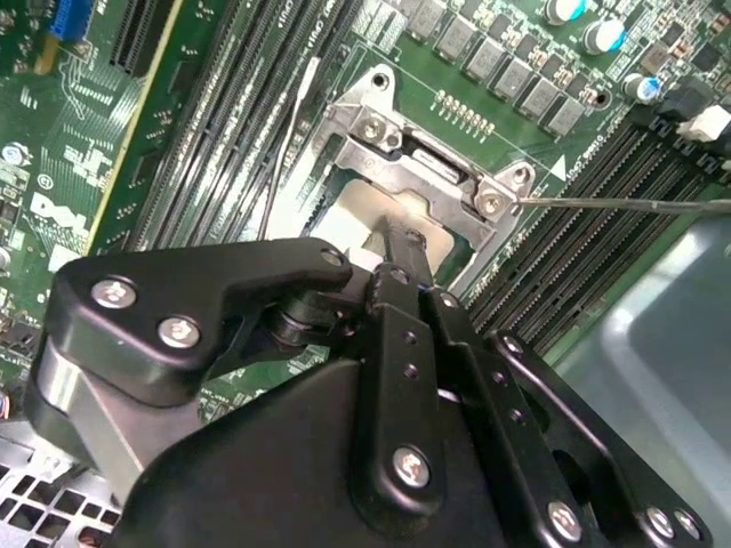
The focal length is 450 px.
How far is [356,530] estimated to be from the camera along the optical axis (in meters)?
0.06

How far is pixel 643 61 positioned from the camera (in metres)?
0.14

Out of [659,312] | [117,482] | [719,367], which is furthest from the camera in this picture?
[659,312]

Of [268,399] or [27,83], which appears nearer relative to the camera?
[268,399]

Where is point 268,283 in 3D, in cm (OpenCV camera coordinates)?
(-1.9, 0.2, 9.3)

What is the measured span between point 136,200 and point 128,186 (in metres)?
0.01

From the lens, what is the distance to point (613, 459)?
92 mm

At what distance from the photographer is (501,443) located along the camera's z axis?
7.7 cm

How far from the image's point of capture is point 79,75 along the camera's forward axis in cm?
14.2

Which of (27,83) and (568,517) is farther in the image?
(27,83)

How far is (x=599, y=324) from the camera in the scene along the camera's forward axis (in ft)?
0.58

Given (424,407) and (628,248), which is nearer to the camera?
(424,407)

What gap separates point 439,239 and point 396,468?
4.16 inches

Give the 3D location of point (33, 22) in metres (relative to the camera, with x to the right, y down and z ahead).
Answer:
(-0.088, -0.067, 0.119)

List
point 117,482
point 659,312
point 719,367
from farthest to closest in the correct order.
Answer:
1. point 659,312
2. point 719,367
3. point 117,482

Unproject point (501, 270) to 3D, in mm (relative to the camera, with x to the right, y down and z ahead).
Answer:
(52, -1, 169)

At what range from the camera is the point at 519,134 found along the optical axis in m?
0.15

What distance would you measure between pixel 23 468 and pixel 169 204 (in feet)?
0.61

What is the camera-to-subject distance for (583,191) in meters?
0.15

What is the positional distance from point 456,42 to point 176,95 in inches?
3.26

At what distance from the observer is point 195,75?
0.14 meters

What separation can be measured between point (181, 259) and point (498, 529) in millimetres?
70

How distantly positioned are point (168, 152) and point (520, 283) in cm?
13.3
